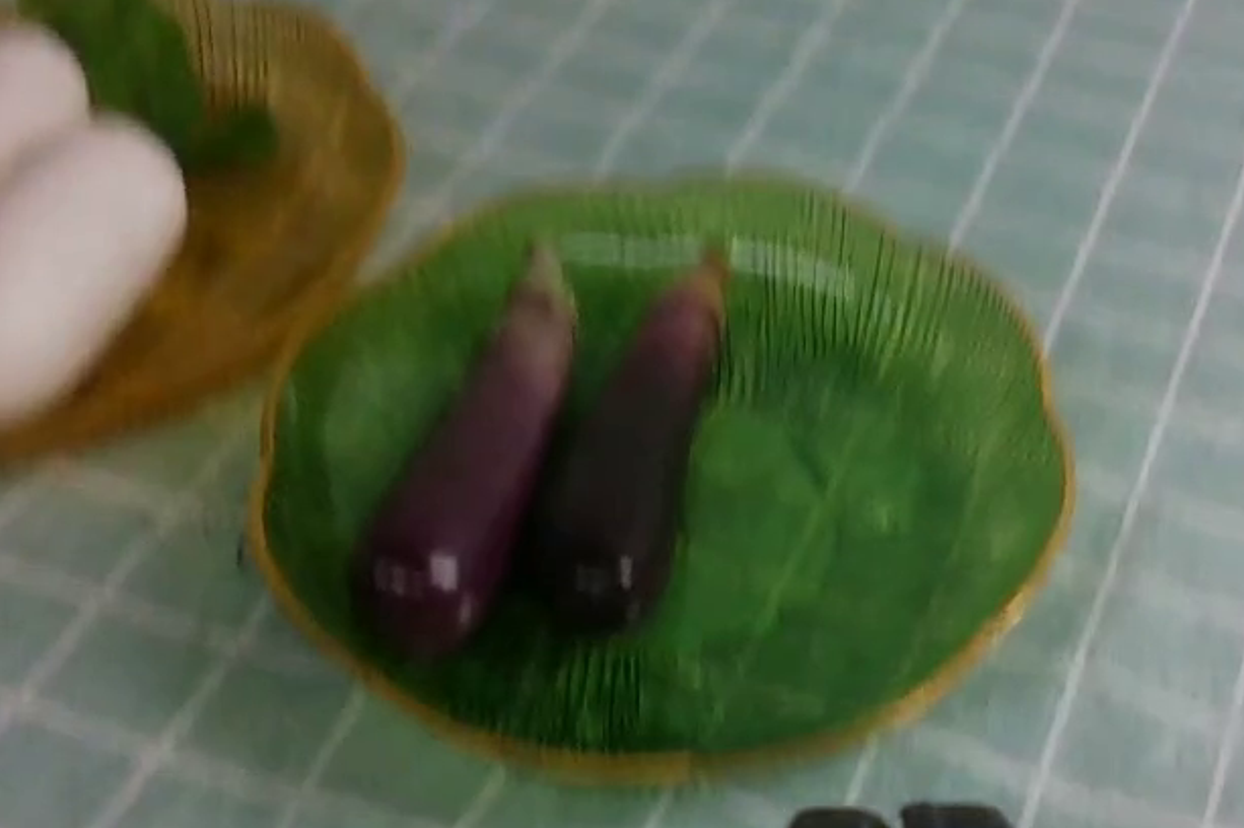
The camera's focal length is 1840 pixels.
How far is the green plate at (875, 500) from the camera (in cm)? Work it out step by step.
True span ≈ 24.7 cm
Edge pixels: (252, 504), (1071, 457)
Span in the image = √((1071 − 252)² + (504 − 457)²) = 820 px
Depth = focal length × true span ÷ span in the image = 1840 × 24.7 ÷ 820 = 55.4 cm
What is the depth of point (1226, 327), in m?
0.669
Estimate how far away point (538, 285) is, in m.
0.622
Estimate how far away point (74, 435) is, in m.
0.598
